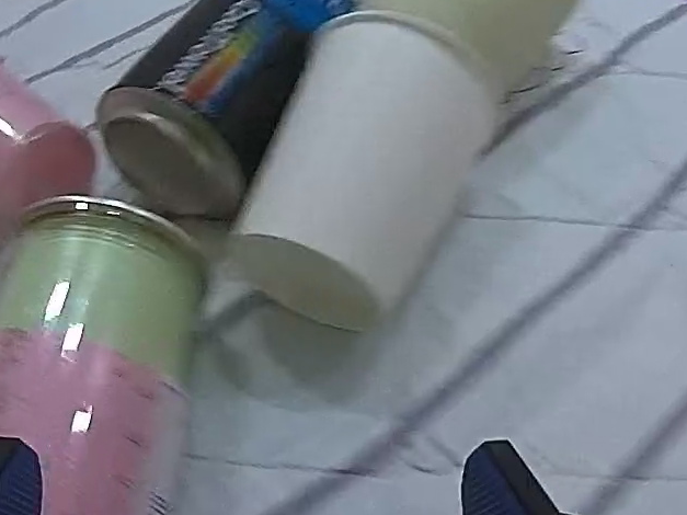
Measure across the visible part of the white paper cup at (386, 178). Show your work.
Actual span ≈ 6.3 cm
Edge pixels: (278, 131), (455, 209)
Apparent span = √((455 − 278)² + (209 − 131)²) = 193 px
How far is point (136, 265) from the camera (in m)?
0.189
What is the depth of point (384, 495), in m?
0.190
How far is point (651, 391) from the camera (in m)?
0.190
